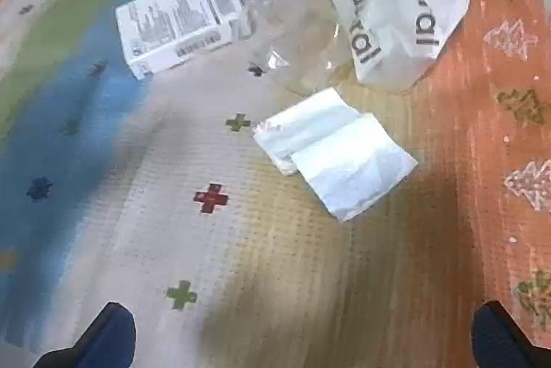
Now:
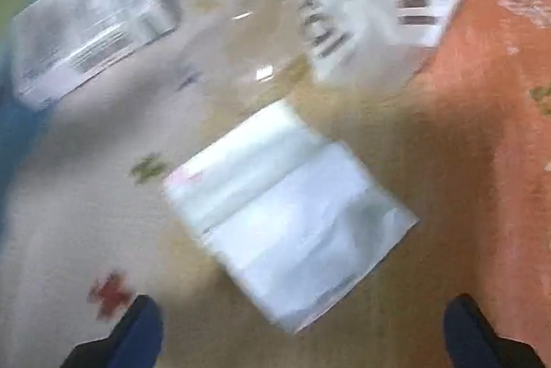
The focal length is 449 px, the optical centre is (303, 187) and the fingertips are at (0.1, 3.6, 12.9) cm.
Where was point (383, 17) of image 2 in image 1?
[403, 40]
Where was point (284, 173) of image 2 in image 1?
[335, 128]
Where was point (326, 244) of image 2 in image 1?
[362, 172]
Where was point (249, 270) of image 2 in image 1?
[312, 182]
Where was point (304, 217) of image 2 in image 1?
[348, 155]
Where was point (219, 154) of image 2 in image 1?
[292, 115]
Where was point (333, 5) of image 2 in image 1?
[371, 29]
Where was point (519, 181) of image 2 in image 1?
[484, 145]
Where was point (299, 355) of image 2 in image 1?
[344, 233]
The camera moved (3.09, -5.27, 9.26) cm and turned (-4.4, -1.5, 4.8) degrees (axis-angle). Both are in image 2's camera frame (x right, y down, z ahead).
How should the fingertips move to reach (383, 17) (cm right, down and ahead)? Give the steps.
In image 1: (403, 40)
Lens distortion: too large to triangulate
Estimated depth ~ 16.6 cm
Right of the camera ~ 3.1 cm
Down from the camera ~ -6.7 cm
From the fingertips = (right, down, depth) - fingertips = (3.1, -6.7, 16.6) - (0.1, 3.6, 12.9) = (3.0, -10.3, 3.7) cm
Would closing now pinch that exact spot? no
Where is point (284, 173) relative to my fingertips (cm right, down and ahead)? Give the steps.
In image 1: (335, 128)
Lens distortion: small
Corrected for the turn = (335, 128) rotated by (4.4, 1.5, -4.8) degrees = (341, 89)
Parallax in y = 89 - 173 = -84 px
Pixels from centre = 89 - 187 = -98 px
Depth = (focal length * move down - pixels from centre * move ahead) / parallax = (449 * (-5.27) - (-98) * 9.26) / (-84) = (-2366.23 - (-907.48)) / (-84) = -1458.75 / (-84) = 17.4 cm
Right of the camera = (x - centre x) * depth / focal length = (284 - 303) * 17.4 / 449 = -0.7 cm
Down from the camera = (y - centre y) * depth / focal length = (173 - 187) * 17.4 / 449 = -0.5 cm
From the fingertips = (right, down, depth) - fingertips = (-0.7, -0.5, 17.4) - (0.1, 3.6, 12.9) = (-0.8, -4.1, 4.5) cm
Would closing now pinch that exact spot? no
